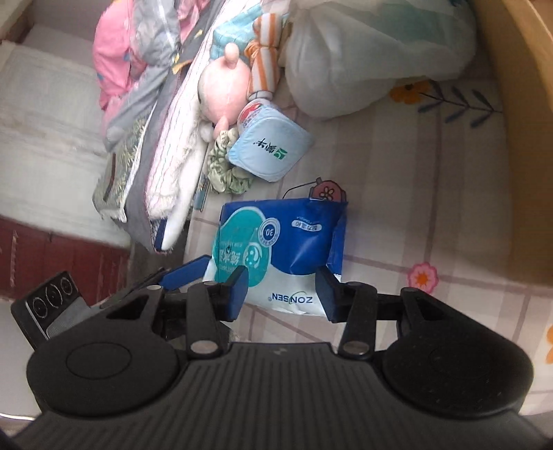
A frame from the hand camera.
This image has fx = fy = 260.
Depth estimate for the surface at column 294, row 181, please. 10.0 inches
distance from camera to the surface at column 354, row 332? 2.5 inches
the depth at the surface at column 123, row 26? 31.3 inches
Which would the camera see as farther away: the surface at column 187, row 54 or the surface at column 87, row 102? the surface at column 87, row 102
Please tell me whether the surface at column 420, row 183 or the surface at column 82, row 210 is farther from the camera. the surface at column 82, row 210
